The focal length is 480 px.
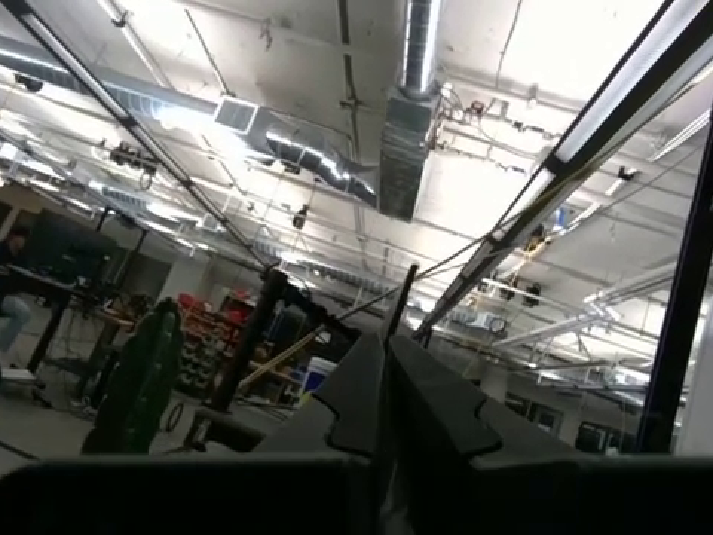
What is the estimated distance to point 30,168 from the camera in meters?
4.622

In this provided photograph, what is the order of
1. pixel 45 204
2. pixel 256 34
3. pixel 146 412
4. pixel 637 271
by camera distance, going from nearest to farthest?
pixel 146 412 < pixel 256 34 < pixel 637 271 < pixel 45 204

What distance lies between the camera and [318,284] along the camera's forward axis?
4.828m

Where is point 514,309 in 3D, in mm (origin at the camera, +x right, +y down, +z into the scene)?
(1494, 403, 4604)

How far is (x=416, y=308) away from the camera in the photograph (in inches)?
175.89

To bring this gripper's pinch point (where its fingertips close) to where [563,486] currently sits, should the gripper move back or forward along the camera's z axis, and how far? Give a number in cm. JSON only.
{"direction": "back", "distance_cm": 7.1}

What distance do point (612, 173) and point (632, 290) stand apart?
1145mm

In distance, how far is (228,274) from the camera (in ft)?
15.433

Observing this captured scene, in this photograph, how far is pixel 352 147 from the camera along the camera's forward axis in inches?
141.71

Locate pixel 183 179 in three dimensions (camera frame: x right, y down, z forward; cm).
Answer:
(-169.4, -86.2, 466.1)

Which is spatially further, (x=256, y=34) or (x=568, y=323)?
(x=568, y=323)

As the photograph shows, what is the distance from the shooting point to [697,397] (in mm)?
3251

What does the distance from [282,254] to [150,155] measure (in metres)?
1.617

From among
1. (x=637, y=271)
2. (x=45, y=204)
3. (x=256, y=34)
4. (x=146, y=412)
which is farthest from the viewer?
(x=45, y=204)

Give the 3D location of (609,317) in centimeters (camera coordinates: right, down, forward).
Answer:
(209.6, 41.4, 403.1)

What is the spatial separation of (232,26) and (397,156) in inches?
49.49

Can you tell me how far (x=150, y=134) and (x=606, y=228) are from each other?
3.802 metres

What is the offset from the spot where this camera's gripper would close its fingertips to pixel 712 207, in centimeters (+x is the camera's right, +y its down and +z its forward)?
(50.4, -10.7, 59.3)

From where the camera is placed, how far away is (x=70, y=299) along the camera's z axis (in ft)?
13.261

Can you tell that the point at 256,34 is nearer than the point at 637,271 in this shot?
Yes

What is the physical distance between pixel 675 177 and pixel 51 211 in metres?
5.003

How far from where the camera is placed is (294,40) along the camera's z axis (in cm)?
280.1

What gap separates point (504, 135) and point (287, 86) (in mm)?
1444

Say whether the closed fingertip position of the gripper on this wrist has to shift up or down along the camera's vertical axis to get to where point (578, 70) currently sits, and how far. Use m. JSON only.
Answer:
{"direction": "up", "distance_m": 0.950}

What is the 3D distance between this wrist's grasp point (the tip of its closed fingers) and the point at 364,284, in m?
4.728

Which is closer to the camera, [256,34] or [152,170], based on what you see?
[256,34]

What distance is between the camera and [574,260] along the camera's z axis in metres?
3.874
